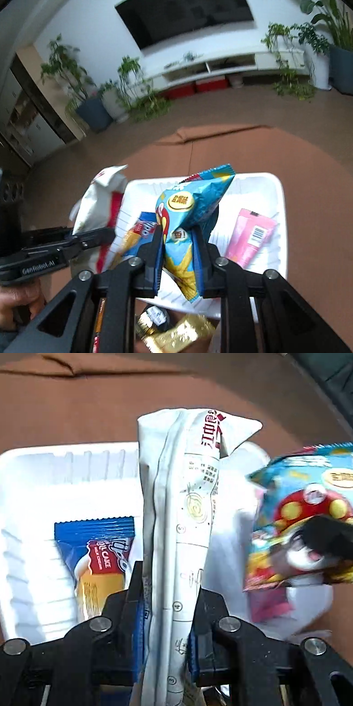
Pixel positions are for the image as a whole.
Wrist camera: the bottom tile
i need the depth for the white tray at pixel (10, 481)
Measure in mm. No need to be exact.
about 214 millimetres

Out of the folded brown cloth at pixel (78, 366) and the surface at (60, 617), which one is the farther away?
the folded brown cloth at pixel (78, 366)

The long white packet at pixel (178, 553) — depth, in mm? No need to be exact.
about 92 millimetres

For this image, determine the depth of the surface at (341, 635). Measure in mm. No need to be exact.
about 328 millimetres

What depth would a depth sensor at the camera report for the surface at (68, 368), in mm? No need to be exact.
about 305 millimetres

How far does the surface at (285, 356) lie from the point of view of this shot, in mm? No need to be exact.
about 2085 millimetres

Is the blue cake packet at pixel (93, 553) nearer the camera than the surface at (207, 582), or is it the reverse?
the blue cake packet at pixel (93, 553)

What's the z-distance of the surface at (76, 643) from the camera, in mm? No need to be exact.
about 70 millimetres

